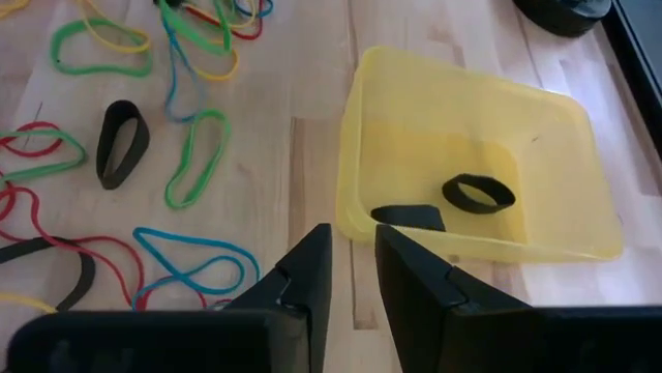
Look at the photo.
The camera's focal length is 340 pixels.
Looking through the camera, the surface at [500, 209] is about 0.266 m away.
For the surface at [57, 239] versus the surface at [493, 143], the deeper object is the surface at [493, 143].
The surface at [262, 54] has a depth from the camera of 0.279 m.
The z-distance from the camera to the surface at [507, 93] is 0.253 m.
